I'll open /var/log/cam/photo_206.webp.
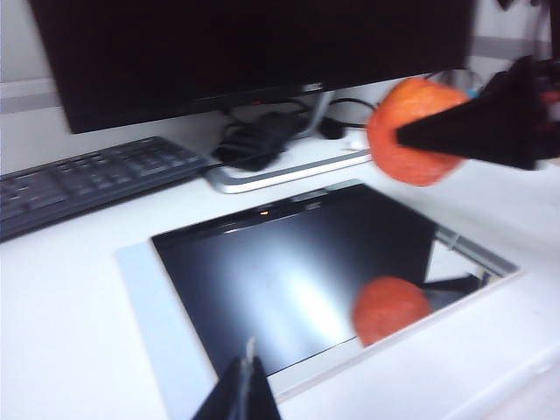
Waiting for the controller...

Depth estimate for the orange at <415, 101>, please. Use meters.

0.262 m

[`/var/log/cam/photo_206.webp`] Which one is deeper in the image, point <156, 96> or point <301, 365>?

Point <156, 96>

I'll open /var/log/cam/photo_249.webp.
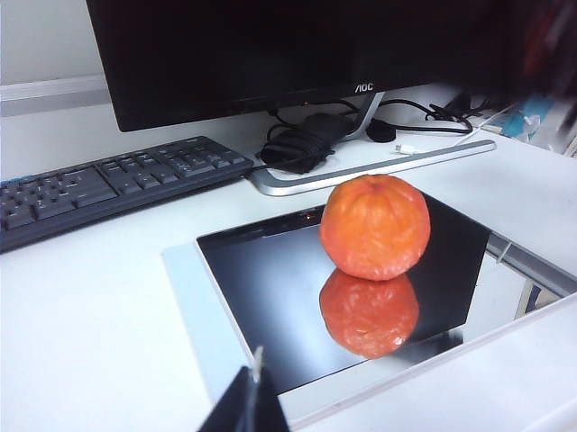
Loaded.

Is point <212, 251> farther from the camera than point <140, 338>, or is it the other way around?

Point <212, 251>

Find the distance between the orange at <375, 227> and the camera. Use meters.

0.262 m

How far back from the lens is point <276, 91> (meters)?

0.440 m

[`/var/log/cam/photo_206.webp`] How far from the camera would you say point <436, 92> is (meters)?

0.262 m

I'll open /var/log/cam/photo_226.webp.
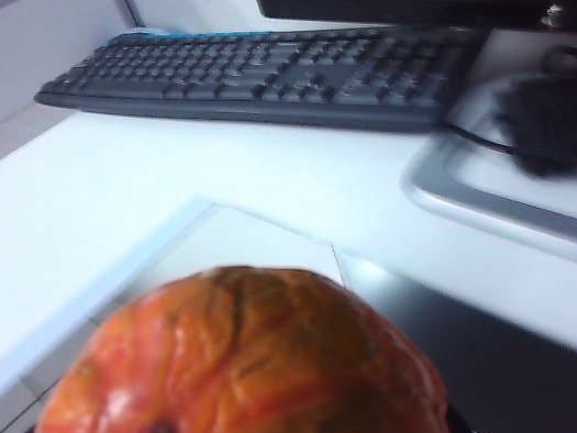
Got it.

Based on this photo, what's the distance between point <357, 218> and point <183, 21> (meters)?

0.535 m

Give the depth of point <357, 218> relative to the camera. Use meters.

0.283 m

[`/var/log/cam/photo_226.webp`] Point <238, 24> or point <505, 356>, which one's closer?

Point <505, 356>

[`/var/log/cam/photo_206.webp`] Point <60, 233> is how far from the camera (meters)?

0.374 m

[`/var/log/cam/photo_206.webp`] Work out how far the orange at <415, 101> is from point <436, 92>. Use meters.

0.015 m

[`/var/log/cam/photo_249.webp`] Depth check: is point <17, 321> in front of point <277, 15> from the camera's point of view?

Yes

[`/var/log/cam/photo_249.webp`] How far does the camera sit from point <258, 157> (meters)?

0.513 m

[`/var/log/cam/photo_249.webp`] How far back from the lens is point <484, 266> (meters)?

0.313 m

